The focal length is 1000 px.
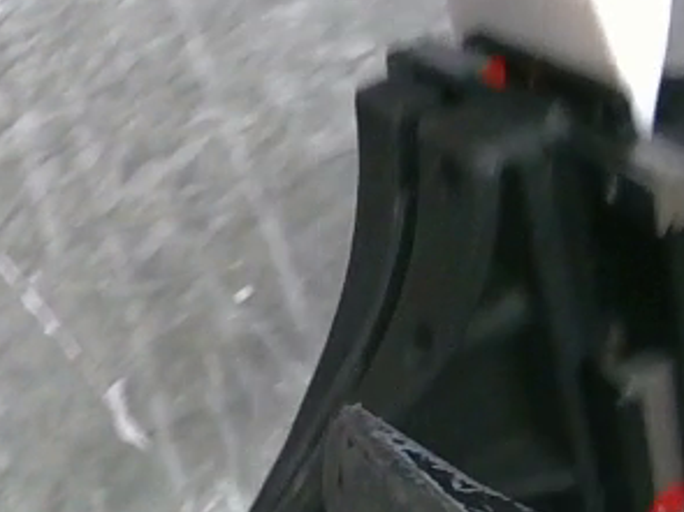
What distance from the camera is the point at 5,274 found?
0.421 meters

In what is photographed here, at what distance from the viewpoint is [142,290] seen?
1.465 feet

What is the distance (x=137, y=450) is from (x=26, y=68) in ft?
0.649

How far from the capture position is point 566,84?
18.9 cm

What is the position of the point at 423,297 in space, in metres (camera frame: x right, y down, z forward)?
(0.014, 0.008, 0.194)

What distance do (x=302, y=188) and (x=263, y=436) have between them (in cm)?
13.3

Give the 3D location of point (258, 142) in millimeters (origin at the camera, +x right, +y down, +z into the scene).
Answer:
(-43, -57, 511)

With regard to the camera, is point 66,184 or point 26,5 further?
point 26,5

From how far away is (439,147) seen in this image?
0.606ft

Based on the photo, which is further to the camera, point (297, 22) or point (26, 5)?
point (297, 22)

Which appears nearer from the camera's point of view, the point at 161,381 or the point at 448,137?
the point at 448,137

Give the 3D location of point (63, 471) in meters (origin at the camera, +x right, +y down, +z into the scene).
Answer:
(-0.113, 0.088, 0.394)

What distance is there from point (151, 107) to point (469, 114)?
336mm

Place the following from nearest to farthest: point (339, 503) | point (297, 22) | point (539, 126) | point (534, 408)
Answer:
1. point (339, 503)
2. point (539, 126)
3. point (534, 408)
4. point (297, 22)

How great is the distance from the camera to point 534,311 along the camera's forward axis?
0.191 meters

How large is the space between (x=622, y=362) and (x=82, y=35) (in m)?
0.377

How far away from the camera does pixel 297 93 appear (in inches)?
21.09

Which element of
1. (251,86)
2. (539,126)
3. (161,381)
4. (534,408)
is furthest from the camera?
(251,86)

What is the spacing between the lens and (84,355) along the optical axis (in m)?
0.421

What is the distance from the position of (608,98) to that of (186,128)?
0.338 meters

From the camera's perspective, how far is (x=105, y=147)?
0.473 m

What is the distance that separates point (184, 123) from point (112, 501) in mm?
195

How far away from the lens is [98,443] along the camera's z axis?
1.330 feet
